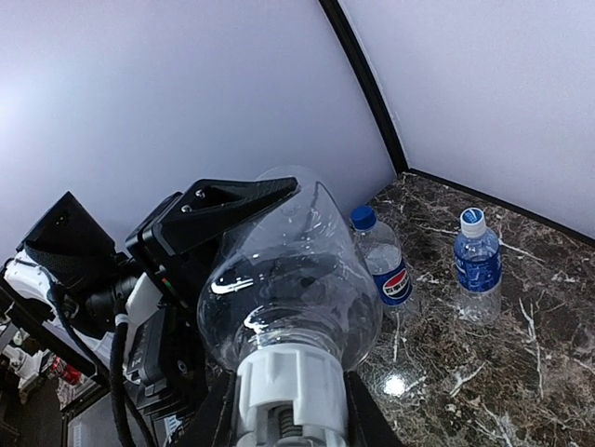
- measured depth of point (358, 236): 16 in
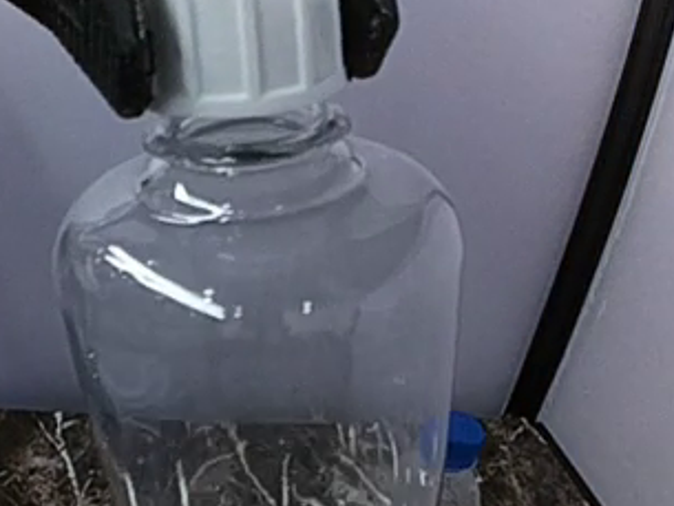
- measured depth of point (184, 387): 4 in
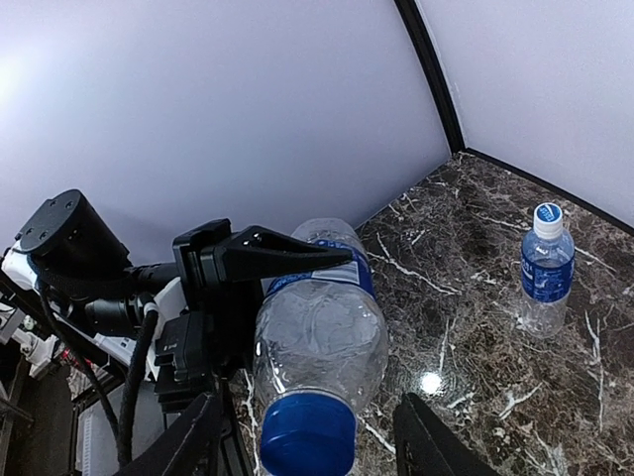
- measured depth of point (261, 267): 7 in
